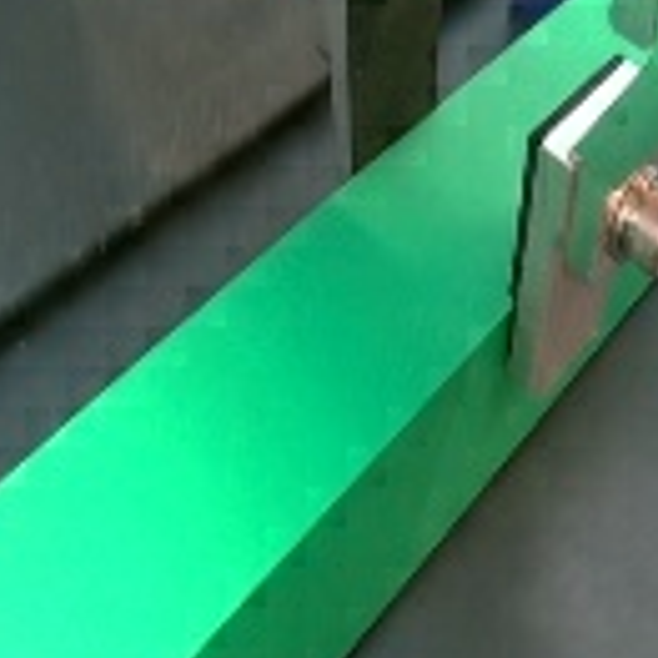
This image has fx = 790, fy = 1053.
Q: What's the distance to the spot at (273, 228) from the camera position?
A: 20.7 cm.
Q: What's the length of the vector from the spot at (248, 223) to the spot at (514, 133)?
A: 7.2 cm.
Q: Which one is closer up, the spot at (514, 133) or the spot at (334, 539)?
A: The spot at (334, 539).
Q: distance from the spot at (283, 273) to the spot at (409, 585)?
A: 5.1 cm.
Q: Which is nearest the camera out of the spot at (595, 113) and the spot at (283, 273)?
A: The spot at (595, 113).
Q: What's the range from the camera to the spot at (248, 223)?
A: 20.8 cm.
Q: How far apart are the spot at (273, 228) and the spot at (334, 539) in real space, point to point?
A: 9.0 cm.
Q: depth from camera for the spot at (409, 585)
A: 15.0 cm.
